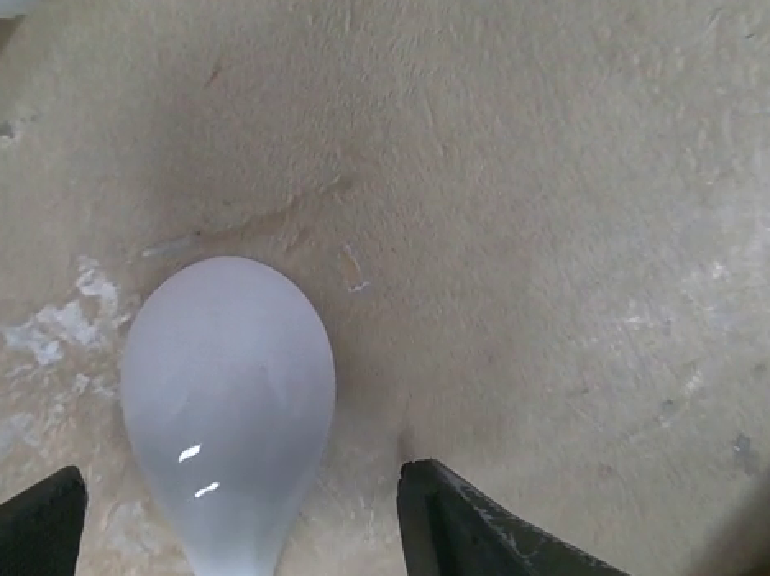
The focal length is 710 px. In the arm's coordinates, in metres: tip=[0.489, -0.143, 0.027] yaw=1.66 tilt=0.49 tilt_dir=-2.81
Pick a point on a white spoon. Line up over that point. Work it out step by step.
White spoon: pixel (229, 383)
Spot straight below the gripper: (252, 475)
Offset right in the image: about -0.004 m
Offset up in the image: about 0.022 m
Image right, in the arm's axes = (cos(yaw), sin(yaw)) = (cos(1.66), sin(1.66)) = (-0.089, 0.996)
Image up, in the arm's axes = (-sin(yaw), cos(yaw)) = (-0.996, -0.089)
Move = offset right * image right + offset up * image up = -0.004 * (-0.089, 0.996) + 0.022 * (-0.996, -0.089) = (-0.022, -0.006) m
Goal = tip + move = (0.489, -0.143) + (-0.022, -0.006) = (0.467, -0.149) m
Distance to move = sqrt((-0.022)^2 + (-0.006)^2) = 0.023 m
Lined up before moving (within 0.02 m)? 0.023 >= 0.02, so no
